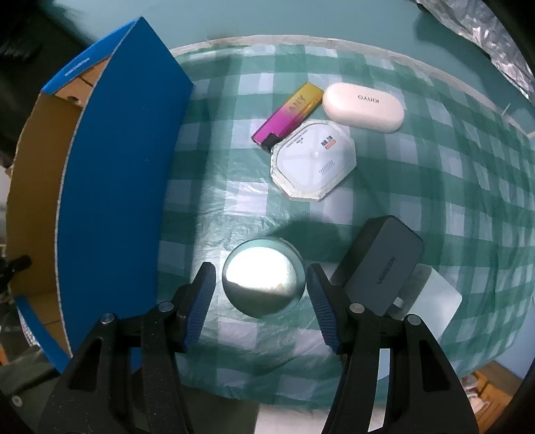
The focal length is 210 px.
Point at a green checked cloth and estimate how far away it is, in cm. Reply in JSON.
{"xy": [435, 200], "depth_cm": 13.9}
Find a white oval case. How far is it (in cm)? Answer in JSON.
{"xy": [363, 107], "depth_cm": 13.2}
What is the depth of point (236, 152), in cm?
17.3
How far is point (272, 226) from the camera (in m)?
0.16
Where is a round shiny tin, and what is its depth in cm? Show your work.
Location: (264, 281)
Opposite edges: (224, 291), (302, 261)
Apparent size = sqrt((302 - 224)**2 + (291 - 261)**2) = 84 px
Actual size ~ 4.5 cm
Depth = focal length * actual size / apparent size = 210 * 4.5 / 84 = 11.2 cm
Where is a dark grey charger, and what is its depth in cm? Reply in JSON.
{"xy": [381, 264], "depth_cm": 11.2}
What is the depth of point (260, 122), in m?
0.17
